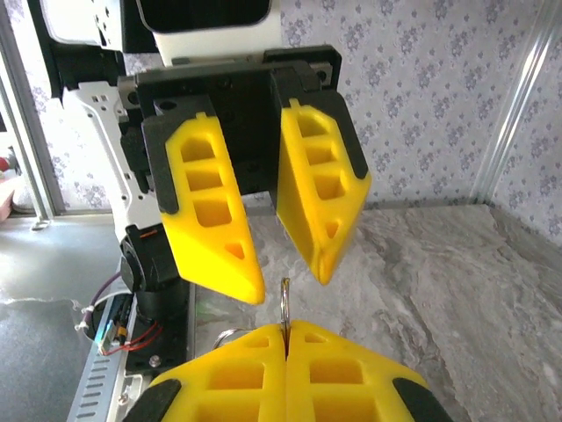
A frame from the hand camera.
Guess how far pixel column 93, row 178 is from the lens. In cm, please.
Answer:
Roughly 70.1 centimeters.
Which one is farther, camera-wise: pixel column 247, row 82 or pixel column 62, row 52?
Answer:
Pixel column 62, row 52.
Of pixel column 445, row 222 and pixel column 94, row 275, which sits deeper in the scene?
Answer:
Pixel column 445, row 222.
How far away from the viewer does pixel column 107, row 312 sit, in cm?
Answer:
Roughly 49.0 centimeters.
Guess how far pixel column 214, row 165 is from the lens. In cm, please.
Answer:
Roughly 11.4 centimeters.
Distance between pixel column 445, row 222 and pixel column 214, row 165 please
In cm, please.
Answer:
Roughly 75.7 centimeters.
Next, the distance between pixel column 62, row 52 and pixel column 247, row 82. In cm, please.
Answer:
Roughly 36.9 centimeters.
